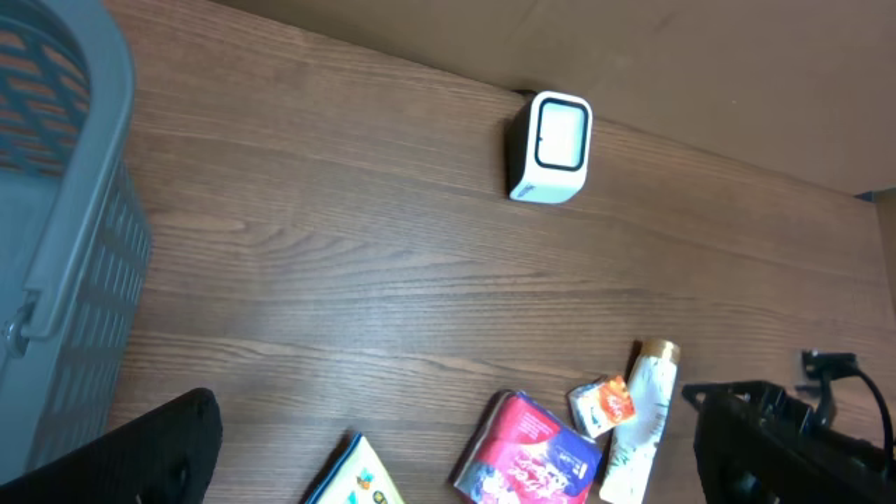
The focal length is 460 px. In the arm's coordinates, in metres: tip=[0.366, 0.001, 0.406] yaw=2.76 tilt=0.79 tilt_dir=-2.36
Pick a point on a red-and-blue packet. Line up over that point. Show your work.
Red-and-blue packet: pixel (529, 462)
Where the gripper would land: (297, 376)
Error right in the image ≈ 0.237 m
Error up in the image ≈ -0.085 m
Image right, in the arm's axes = (cos(yaw), sin(yaw)) = (cos(2.76), sin(2.76)) = (-0.928, 0.372)
Image up, in the arm's axes = (-sin(yaw), cos(yaw)) = (-0.372, -0.928)
Move = error right · image right + error up · image up = 0.237 · (-0.928, 0.372) + (-0.085) · (-0.372, -0.928) = (-0.188, 0.167) m
Target = tip + move = (0.366, 0.001) + (-0.188, 0.167) = (0.178, 0.168) m
Distance to move = √((-0.188)² + 0.167²) = 0.251 m
Lined up before the move (within 0.02 m)? 0.251 ≥ 0.02, so no
